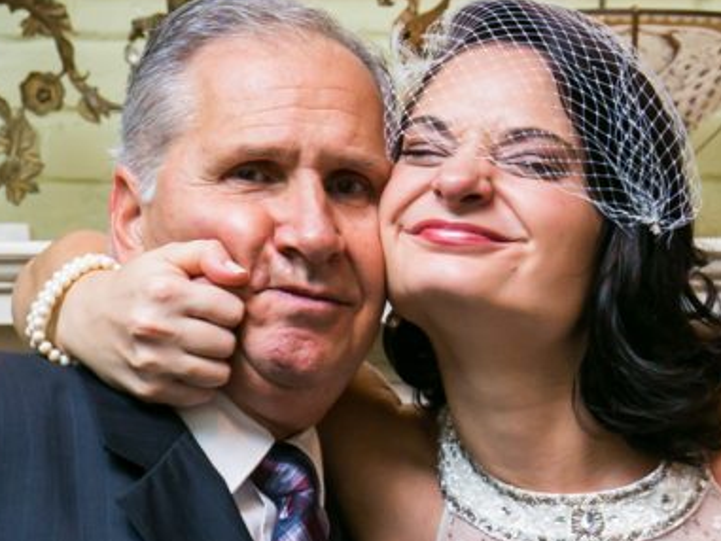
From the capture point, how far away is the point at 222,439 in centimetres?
182

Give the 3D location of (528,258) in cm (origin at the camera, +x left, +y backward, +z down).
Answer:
(-16, -187, -1)

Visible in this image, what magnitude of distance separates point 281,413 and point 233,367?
0.07 meters

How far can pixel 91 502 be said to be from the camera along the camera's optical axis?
5.63 feet

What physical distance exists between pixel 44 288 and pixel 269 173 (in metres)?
0.30

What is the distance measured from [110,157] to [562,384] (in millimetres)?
1089

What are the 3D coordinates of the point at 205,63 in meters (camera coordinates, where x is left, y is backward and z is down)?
(0.14, -1.87, -0.19)

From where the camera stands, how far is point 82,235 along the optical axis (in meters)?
2.20

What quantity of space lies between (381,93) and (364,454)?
39 cm

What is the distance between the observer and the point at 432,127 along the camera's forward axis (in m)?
1.90

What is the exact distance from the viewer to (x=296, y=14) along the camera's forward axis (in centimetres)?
190

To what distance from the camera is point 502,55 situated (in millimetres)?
1951

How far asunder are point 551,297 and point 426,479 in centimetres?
27

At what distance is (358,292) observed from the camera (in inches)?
73.3

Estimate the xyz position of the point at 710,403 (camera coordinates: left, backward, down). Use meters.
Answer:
(-0.36, -1.98, 0.14)

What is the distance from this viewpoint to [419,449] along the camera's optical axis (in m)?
2.08

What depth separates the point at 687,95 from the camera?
249cm

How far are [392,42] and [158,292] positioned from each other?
91cm
